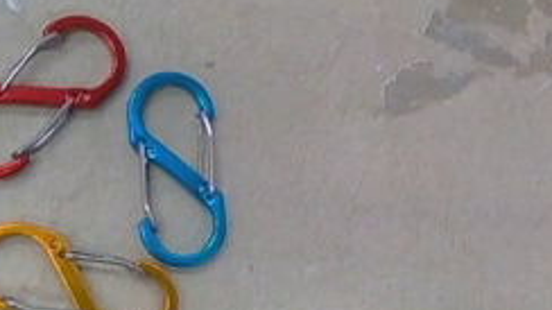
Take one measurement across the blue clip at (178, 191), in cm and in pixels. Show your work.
Actual size ~ 5.1 cm
Endpoints: (167, 72), (186, 266)
Size in the image = sqrt((186 - 167)**2 + (266 - 72)**2) = 195 px
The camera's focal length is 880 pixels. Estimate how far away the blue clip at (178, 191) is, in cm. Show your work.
Depth = focal length * actual size / size in the image = 880 * 5.1 / 195 = 23.0 cm
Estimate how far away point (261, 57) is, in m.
0.25
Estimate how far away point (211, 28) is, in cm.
24.4
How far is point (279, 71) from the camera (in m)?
0.25
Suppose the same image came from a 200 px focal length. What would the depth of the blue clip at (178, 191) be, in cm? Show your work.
Depth = focal length * actual size / size in the image = 200 * 5.1 / 195 = 5.2 cm
